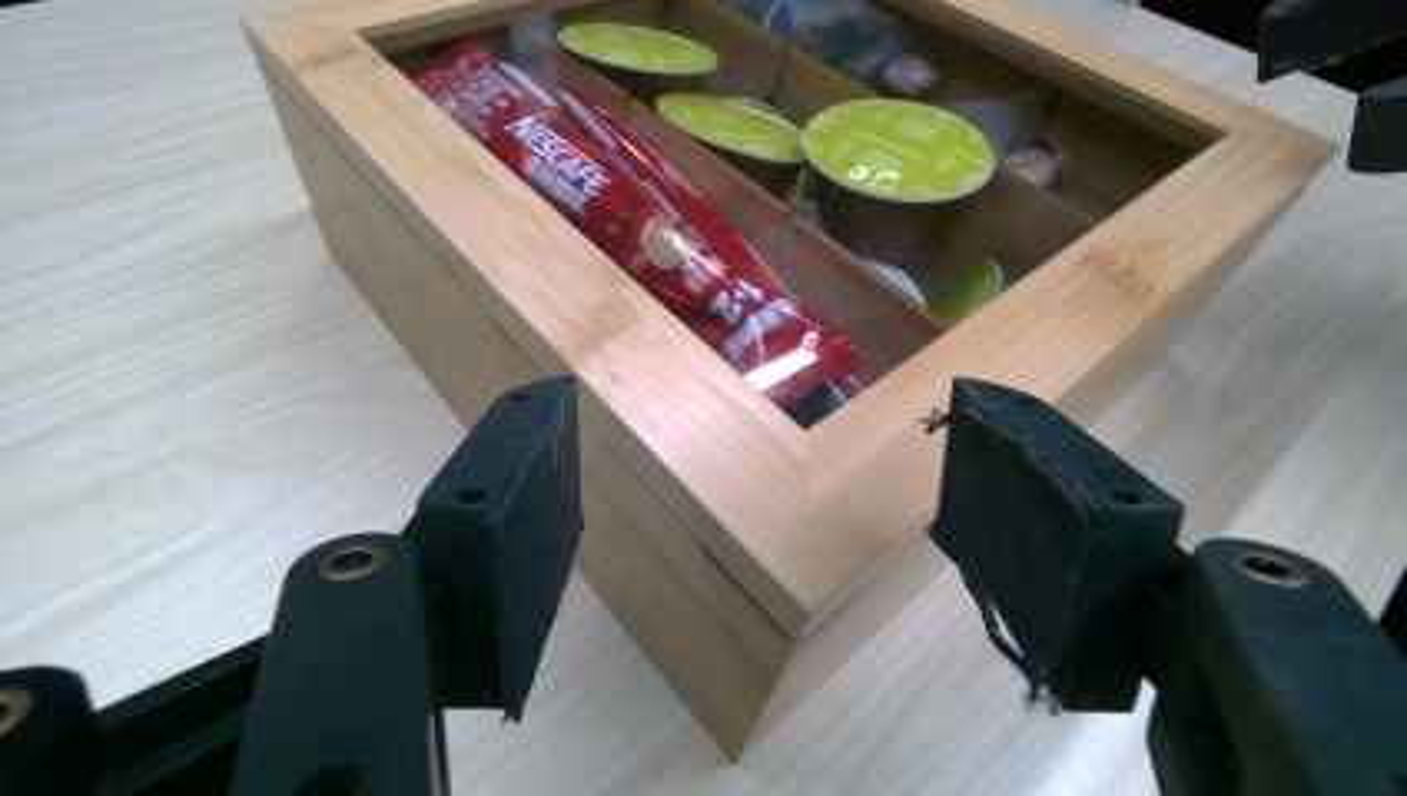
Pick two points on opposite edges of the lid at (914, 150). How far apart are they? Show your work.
Physical size ~ 5.3 cm
Opposite edges: (804, 150), (993, 150)
Size in pixels = 993 - 804 = 189 px
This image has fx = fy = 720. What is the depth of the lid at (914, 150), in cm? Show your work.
Depth = focal length * physical size / size in pixels = 720 * 5.3 / 189 = 20.2 cm
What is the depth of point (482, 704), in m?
0.075
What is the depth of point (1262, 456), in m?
0.246
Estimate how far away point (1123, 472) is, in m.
0.075
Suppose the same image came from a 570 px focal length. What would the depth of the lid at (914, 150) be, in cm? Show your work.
Depth = focal length * physical size / size in pixels = 570 * 5.3 / 189 = 16.0 cm
